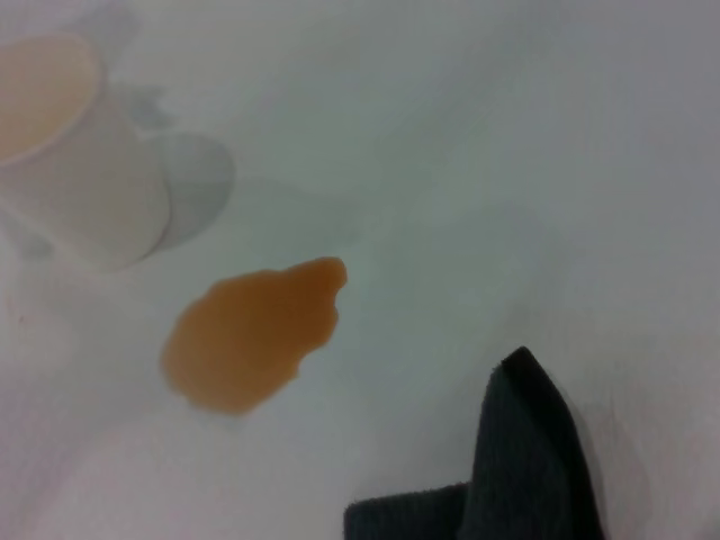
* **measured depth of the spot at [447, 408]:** 24.0 cm
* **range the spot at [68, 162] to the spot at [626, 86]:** 23.1 cm
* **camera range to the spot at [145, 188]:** 29.4 cm
